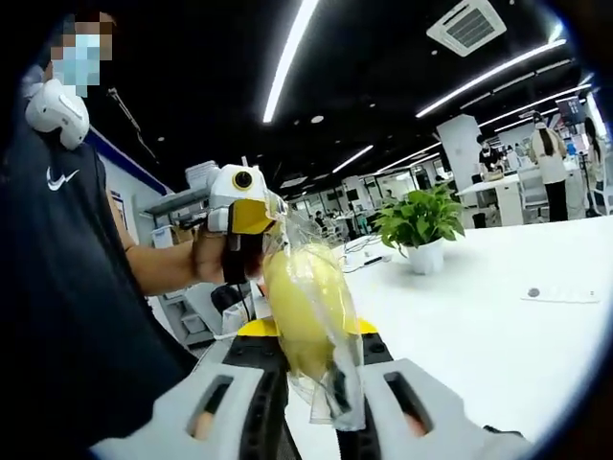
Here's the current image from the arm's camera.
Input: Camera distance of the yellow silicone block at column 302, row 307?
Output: 7.0 cm
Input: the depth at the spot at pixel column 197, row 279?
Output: 26.7 cm
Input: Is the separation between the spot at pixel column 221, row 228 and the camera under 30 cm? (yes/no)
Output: Yes
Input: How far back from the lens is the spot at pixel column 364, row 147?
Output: 492.9 cm
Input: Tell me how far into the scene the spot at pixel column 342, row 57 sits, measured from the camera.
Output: 180.5 cm
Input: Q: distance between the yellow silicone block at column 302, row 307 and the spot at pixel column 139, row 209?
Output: 261.5 cm
